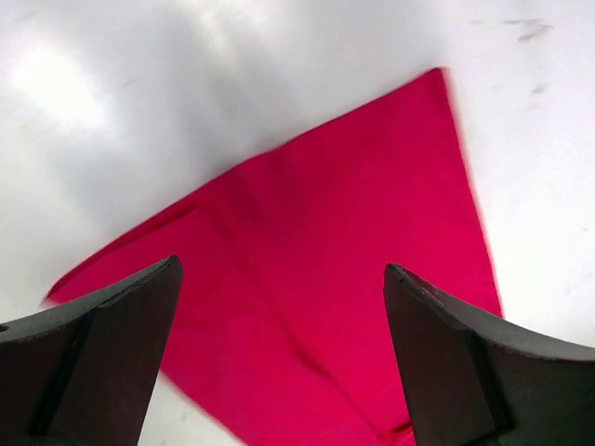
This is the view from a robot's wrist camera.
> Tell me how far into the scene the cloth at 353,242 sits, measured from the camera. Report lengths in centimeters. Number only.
31.9
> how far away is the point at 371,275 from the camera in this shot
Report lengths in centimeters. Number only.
34.2
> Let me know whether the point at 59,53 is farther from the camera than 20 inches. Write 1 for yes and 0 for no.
0
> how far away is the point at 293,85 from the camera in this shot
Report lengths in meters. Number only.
0.246
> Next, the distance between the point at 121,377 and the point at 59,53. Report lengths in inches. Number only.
7.6
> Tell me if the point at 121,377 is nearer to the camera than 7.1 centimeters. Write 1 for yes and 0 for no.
0
